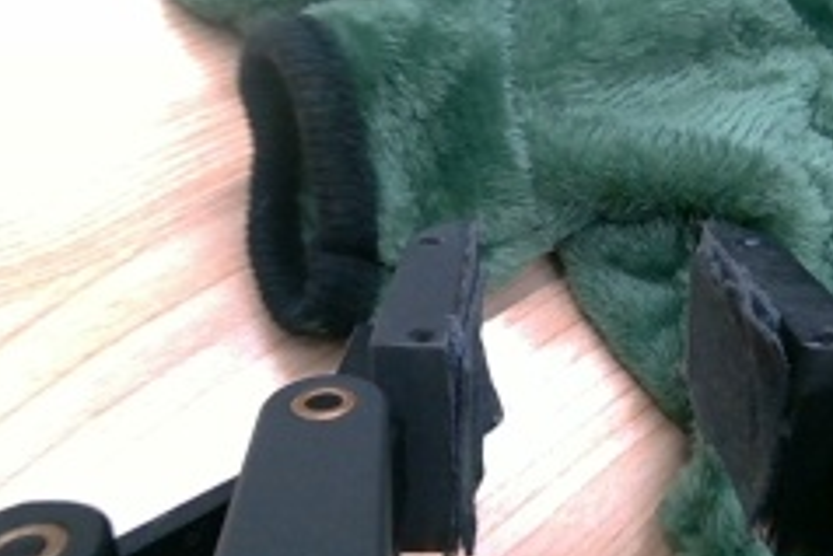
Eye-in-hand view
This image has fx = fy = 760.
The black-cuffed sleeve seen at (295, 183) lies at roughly 12.8 cm from the camera.
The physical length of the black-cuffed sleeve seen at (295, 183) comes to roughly 5.2 cm.
